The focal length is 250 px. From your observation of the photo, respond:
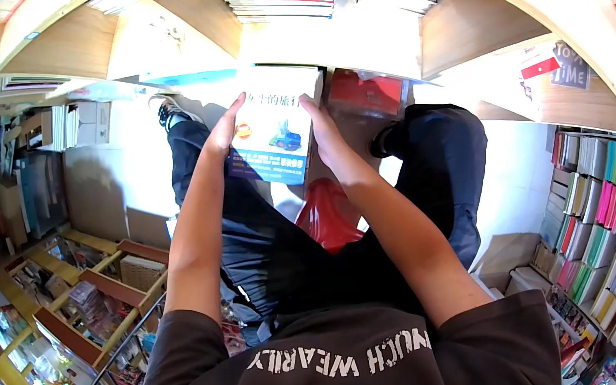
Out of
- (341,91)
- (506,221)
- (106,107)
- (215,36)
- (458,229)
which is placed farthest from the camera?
(506,221)

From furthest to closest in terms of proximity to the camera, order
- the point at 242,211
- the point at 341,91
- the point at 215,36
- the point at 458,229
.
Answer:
the point at 341,91 > the point at 242,211 > the point at 458,229 > the point at 215,36

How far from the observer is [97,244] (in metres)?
0.964

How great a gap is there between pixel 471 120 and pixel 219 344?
562 millimetres

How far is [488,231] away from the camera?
1027mm

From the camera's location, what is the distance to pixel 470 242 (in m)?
0.389

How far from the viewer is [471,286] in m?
0.241

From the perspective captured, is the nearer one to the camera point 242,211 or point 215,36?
point 215,36

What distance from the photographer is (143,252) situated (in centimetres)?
98.0

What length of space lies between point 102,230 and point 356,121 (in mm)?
1547

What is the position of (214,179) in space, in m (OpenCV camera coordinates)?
(-0.172, -0.025, 0.442)

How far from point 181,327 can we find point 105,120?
117.8cm

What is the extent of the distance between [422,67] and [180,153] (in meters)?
0.715

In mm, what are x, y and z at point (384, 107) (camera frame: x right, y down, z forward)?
(227, -250, 686)

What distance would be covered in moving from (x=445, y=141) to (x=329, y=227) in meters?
0.378

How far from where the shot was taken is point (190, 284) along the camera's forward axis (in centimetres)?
30.6

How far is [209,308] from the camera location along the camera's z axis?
0.978 feet

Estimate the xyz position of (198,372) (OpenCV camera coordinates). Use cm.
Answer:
(-11.9, 19.6, 20.3)

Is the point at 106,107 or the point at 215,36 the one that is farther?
the point at 106,107

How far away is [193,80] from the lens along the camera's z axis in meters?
0.669

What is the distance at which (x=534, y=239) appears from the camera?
3.173 ft

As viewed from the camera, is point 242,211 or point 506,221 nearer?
point 242,211

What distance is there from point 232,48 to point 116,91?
26.65 inches
